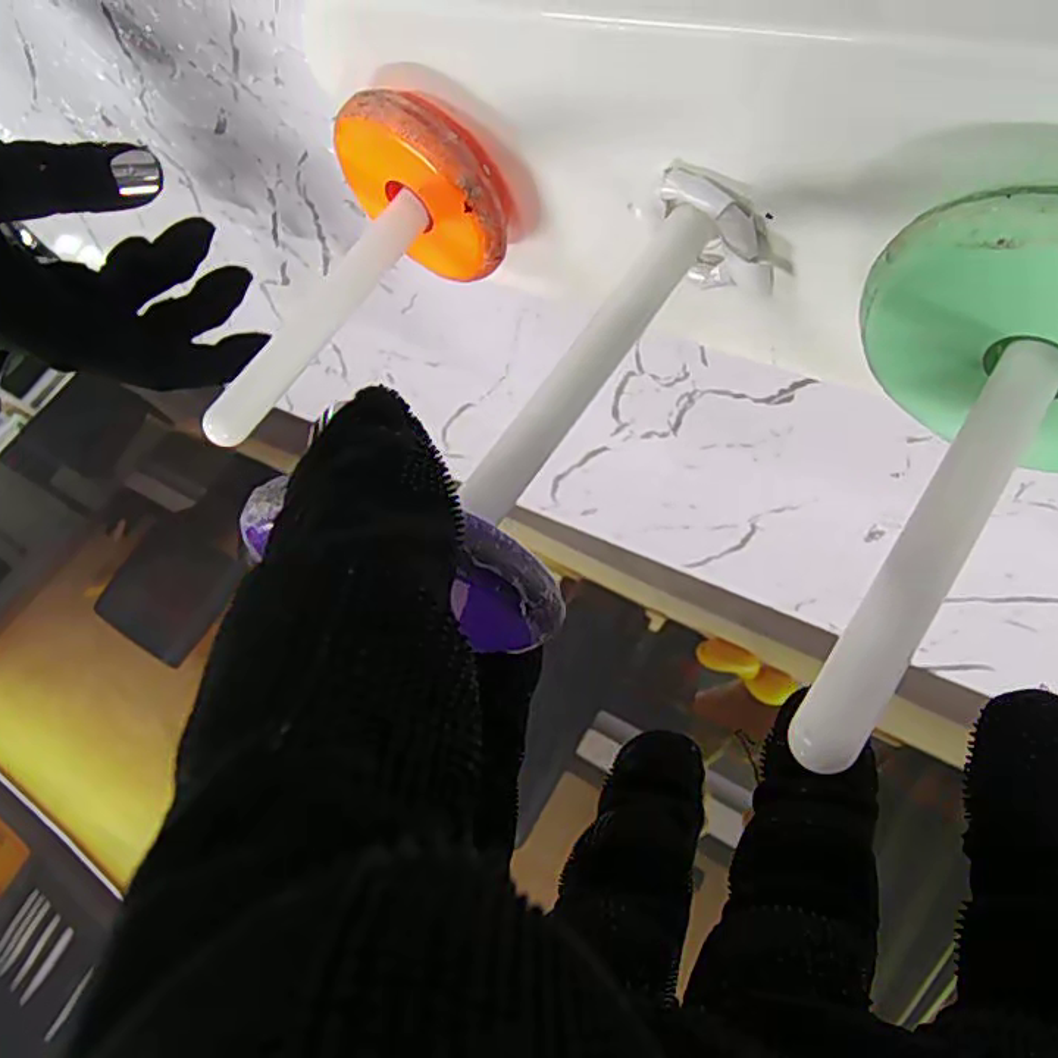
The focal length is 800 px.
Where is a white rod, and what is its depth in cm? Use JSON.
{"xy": [870, 656], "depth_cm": 11.6}
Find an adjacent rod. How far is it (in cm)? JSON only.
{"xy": [512, 465], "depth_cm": 15.4}
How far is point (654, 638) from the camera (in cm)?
72.7
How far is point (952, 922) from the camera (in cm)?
55.6
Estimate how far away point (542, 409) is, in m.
0.157
